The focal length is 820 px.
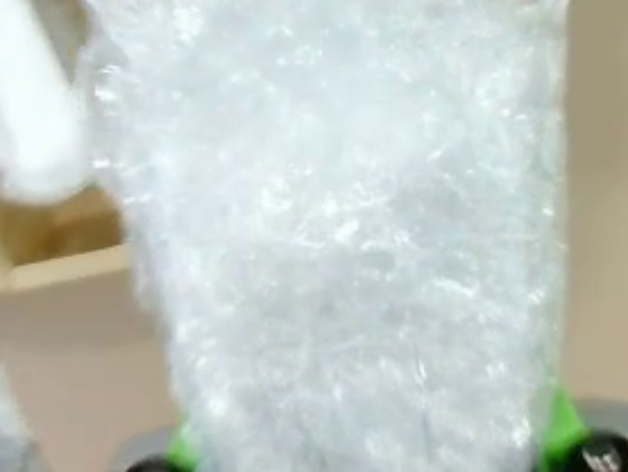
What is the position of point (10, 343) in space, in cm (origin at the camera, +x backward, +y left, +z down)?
(-63.8, 24.6, 9.1)

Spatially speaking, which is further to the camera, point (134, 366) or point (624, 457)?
point (134, 366)

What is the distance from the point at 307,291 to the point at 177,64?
0.035 meters

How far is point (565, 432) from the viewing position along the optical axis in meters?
0.120

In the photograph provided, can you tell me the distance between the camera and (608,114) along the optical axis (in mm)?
489

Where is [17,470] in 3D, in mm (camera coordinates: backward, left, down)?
(-1823, 702, 566)

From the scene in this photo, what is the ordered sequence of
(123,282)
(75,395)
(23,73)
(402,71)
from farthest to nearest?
(75,395), (123,282), (23,73), (402,71)

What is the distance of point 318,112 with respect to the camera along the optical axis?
10.5 centimetres

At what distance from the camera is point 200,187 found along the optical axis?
0.359 feet

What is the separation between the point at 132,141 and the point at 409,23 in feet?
0.133

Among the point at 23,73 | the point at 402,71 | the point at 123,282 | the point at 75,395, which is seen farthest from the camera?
the point at 75,395

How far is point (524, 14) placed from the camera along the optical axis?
0.333ft

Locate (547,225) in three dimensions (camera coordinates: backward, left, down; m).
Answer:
(-0.109, -0.032, -0.001)

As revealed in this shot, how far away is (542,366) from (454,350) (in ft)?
0.047

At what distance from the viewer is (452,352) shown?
0.112m

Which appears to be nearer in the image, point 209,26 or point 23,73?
point 209,26

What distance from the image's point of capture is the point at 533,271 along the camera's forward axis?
4.32 inches

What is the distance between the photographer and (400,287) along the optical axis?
4.30 inches

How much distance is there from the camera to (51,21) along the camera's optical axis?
49.2 centimetres

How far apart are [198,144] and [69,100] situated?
402 millimetres

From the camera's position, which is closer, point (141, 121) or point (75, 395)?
point (141, 121)

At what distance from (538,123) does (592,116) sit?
1.373 ft
